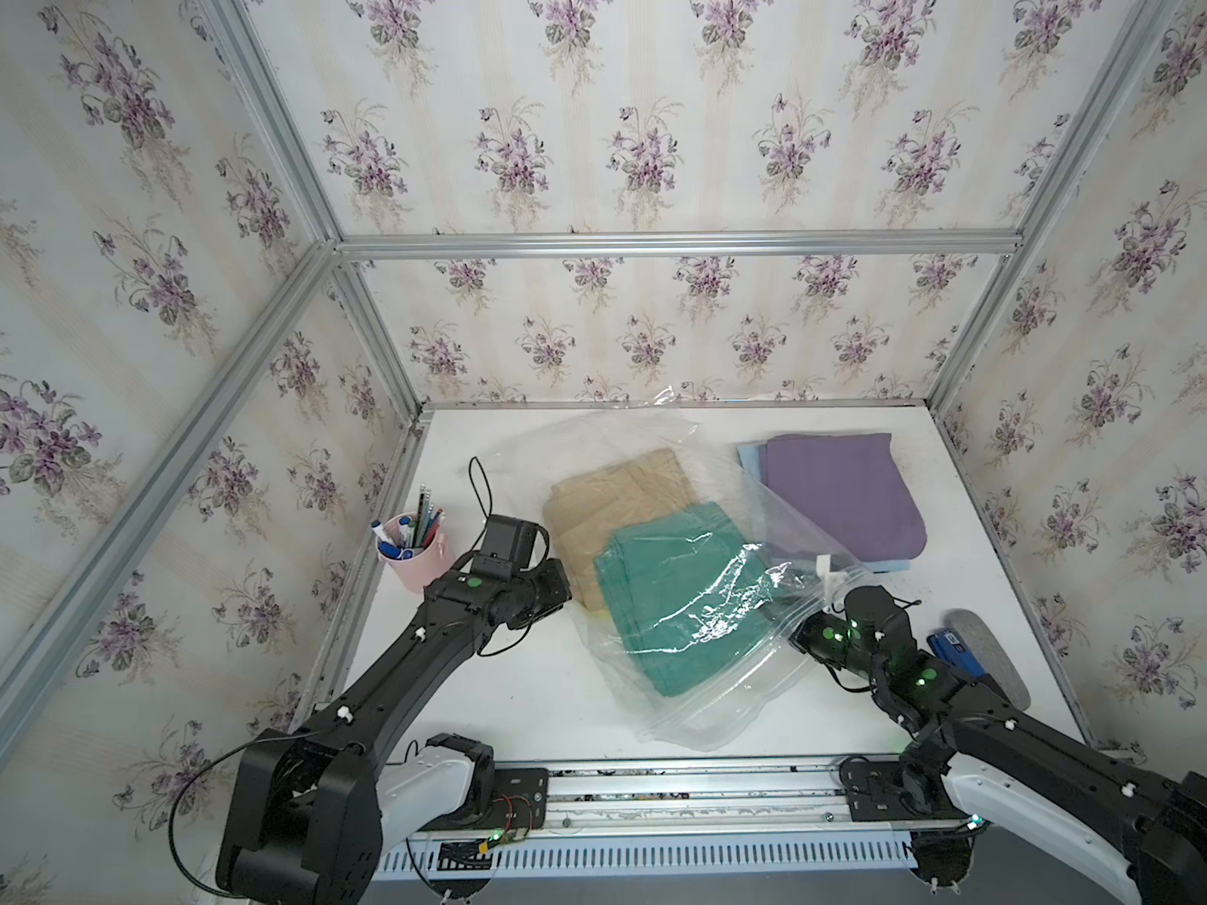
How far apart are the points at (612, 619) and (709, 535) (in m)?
0.220
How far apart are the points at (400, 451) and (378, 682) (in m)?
0.829
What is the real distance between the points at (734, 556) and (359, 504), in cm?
74.9
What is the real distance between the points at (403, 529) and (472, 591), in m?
0.361
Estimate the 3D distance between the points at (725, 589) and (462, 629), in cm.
35.1
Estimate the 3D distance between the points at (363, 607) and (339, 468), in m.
0.246
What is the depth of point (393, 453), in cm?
119.3
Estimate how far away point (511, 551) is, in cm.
66.0
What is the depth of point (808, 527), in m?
0.831
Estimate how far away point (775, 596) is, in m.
0.732
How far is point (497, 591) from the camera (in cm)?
60.2
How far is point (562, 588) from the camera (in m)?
0.753
